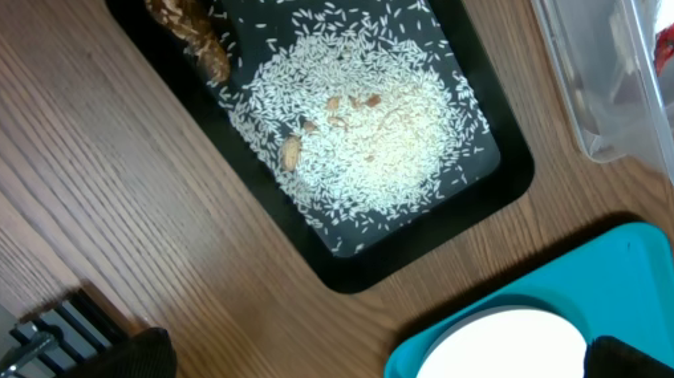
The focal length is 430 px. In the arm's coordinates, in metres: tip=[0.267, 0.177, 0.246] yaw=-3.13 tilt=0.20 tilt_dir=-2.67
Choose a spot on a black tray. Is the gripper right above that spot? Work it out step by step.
Black tray: at (349, 273)
Where the gripper would land: (323, 128)
Gap right in the picture: about 0.018 m
Gap up in the picture: about -0.123 m
Picture right, in the arm's axes = (cos(yaw), sin(yaw)) = (cos(-3.13), sin(-3.13)) = (-1.000, -0.012)
Picture up, in the arm's axes = (-sin(yaw), cos(yaw)) = (0.012, -1.000)
Move = gap right * picture right + gap up * picture up = 0.018 * (-1.000, -0.012) + (-0.123) * (0.012, -1.000) = (-0.019, 0.123) m
Goal = tip + move = (0.267, 0.177) + (-0.019, 0.123) = (0.248, 0.300) m
Length of the move = sqrt((-0.019)^2 + 0.123^2) = 0.124 m
Lined up (within 0.02 m)? 0.124 >= 0.02, so no
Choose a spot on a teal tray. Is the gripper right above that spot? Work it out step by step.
Teal tray: at (609, 287)
Where the gripper would land: (323, 128)
Gap right in the picture: about 0.281 m
Gap up in the picture: about -0.169 m
Picture right, in the arm's axes = (cos(yaw), sin(yaw)) = (cos(-3.13), sin(-3.13)) = (-1.000, -0.012)
Picture up, in the arm's axes = (-sin(yaw), cos(yaw)) = (0.012, -1.000)
Move = gap right * picture right + gap up * picture up = 0.281 * (-1.000, -0.012) + (-0.169) * (0.012, -1.000) = (-0.283, 0.166) m
Goal = tip + move = (0.267, 0.177) + (-0.283, 0.166) = (-0.016, 0.343) m
Length of the move = sqrt((-0.283)^2 + 0.166^2) = 0.328 m
Lined up (within 0.02 m)? 0.328 >= 0.02, so no
